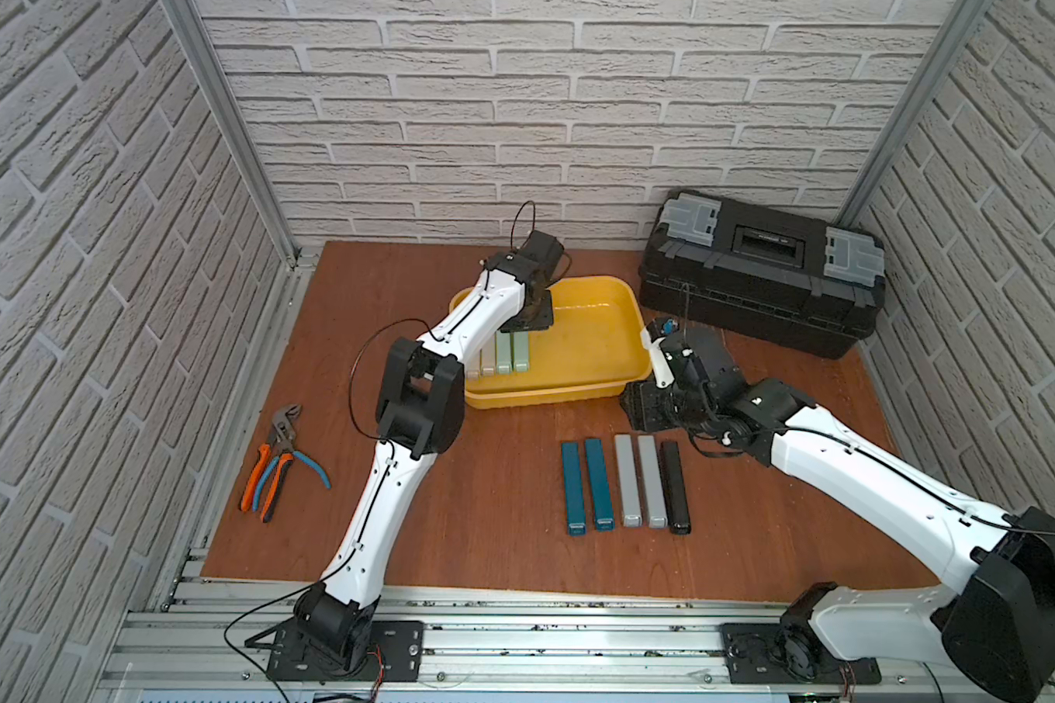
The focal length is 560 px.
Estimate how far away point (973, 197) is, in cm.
85.7
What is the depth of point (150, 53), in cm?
80.8
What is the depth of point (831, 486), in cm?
52.3
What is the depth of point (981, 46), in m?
0.848
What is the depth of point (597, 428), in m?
0.969
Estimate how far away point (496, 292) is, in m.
0.754
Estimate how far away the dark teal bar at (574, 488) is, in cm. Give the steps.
Actual size ≈ 14.7 cm
Opposite edges: (571, 440), (577, 536)
Size in pixels = √((577 − 571)² + (536 − 440)²) = 96 px
Depth = focal length × actual size / size in pixels = 560 × 14.7 / 96 = 85.8 cm
